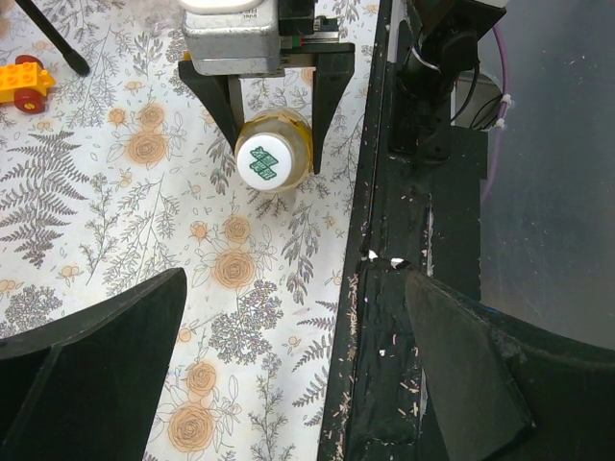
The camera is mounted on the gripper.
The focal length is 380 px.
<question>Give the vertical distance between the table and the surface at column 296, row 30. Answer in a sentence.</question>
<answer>It's 9.5 in up.</answer>
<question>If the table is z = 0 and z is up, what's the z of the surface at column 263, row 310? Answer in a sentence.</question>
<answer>Its height is 0.0 in.</answer>
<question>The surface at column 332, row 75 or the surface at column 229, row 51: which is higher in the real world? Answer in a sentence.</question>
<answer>It's the surface at column 229, row 51.</answer>
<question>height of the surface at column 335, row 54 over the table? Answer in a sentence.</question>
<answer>Its height is 7.9 in.</answer>
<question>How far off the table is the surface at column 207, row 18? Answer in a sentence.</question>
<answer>It's 9.8 in up.</answer>
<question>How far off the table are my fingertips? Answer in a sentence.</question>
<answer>The drop is 8.9 in.</answer>
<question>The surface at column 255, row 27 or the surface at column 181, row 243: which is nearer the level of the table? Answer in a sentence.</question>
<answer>It's the surface at column 181, row 243.</answer>
